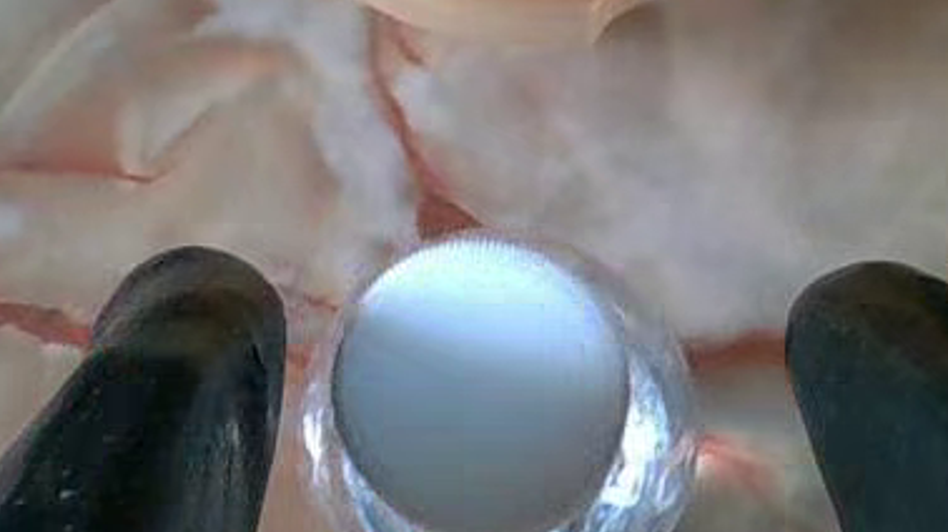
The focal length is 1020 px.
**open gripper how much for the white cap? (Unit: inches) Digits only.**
1.2

